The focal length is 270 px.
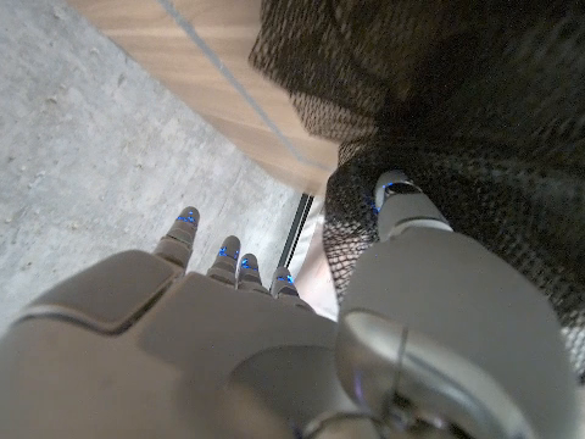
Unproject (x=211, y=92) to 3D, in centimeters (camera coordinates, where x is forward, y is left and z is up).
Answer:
(39.6, 12.0, 17.1)

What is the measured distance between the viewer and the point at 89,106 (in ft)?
1.322

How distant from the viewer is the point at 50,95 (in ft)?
1.199

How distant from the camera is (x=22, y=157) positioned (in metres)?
0.359

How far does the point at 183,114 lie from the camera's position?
0.526 meters

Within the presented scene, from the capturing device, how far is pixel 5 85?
329 millimetres

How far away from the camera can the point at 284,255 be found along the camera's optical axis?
2.591ft

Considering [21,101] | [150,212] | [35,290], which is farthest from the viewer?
[150,212]

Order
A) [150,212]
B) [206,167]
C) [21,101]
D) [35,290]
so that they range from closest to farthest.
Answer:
[21,101] < [35,290] < [150,212] < [206,167]

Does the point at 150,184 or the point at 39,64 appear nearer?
the point at 39,64

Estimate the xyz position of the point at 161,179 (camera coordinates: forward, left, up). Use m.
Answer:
(0.531, 0.264, 0.073)

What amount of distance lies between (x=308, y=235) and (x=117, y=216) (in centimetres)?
46.4

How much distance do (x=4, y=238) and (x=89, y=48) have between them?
0.282 metres

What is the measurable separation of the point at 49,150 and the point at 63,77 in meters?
0.098

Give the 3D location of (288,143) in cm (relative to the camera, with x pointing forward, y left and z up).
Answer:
(44.0, 0.8, 11.3)

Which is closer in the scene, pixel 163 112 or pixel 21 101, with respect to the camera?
pixel 21 101

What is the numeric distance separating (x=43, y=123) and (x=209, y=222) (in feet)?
1.160

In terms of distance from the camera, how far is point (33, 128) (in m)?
0.361

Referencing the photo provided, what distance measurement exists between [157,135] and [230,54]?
300 millimetres

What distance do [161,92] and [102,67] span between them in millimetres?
94

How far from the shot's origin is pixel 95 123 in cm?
41.6

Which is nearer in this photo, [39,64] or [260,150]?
[39,64]

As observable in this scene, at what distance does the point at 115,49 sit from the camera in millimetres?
406
